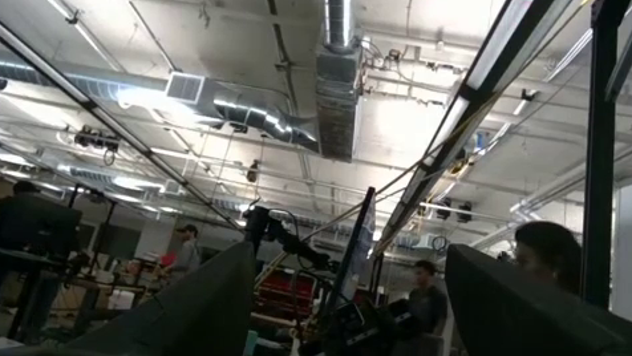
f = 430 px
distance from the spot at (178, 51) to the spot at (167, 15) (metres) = 0.36
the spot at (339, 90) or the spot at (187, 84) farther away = spot at (187, 84)
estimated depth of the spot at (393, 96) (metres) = 2.83
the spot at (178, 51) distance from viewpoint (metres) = 3.06
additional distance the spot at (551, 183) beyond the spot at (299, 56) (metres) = 0.55
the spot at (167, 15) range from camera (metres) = 2.72
